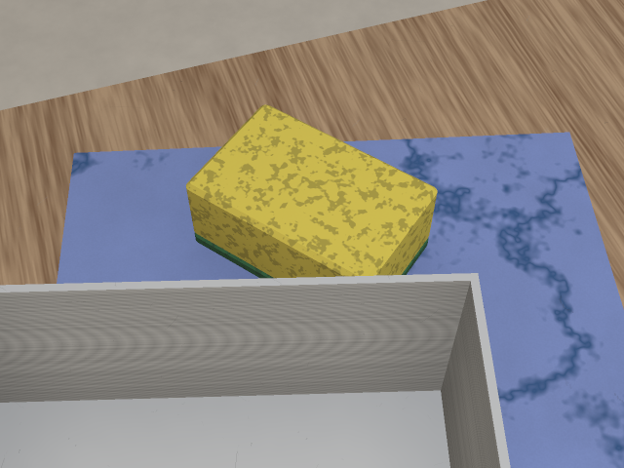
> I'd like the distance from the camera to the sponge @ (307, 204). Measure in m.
0.360 meters.
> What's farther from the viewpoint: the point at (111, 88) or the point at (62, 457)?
The point at (111, 88).
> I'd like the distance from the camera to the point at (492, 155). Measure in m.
0.429 meters.
